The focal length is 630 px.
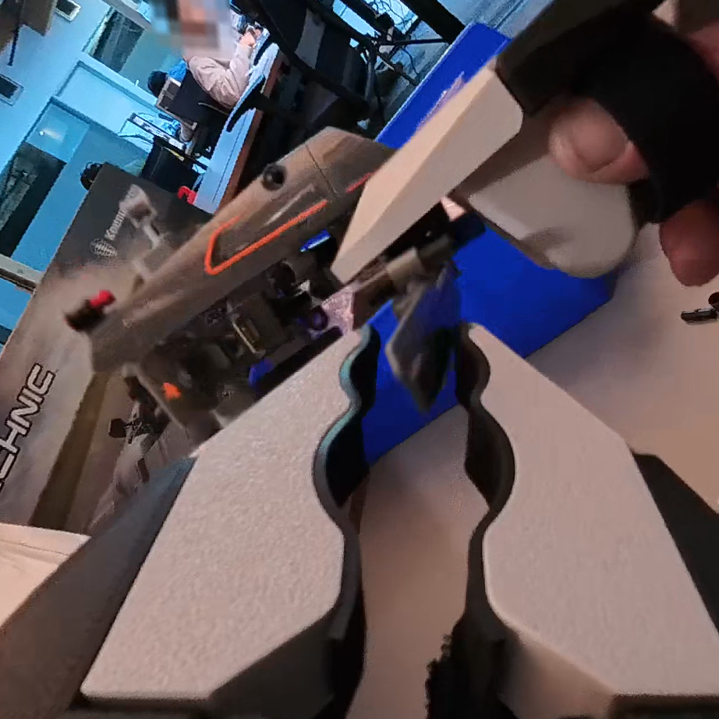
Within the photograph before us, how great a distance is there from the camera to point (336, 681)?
0.243ft

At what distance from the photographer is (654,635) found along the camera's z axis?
0.064 metres

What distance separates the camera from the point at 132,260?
540mm

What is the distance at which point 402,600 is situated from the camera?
0.391 meters

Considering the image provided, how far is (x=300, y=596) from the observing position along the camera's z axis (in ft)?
0.237

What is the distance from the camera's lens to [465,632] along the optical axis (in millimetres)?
327
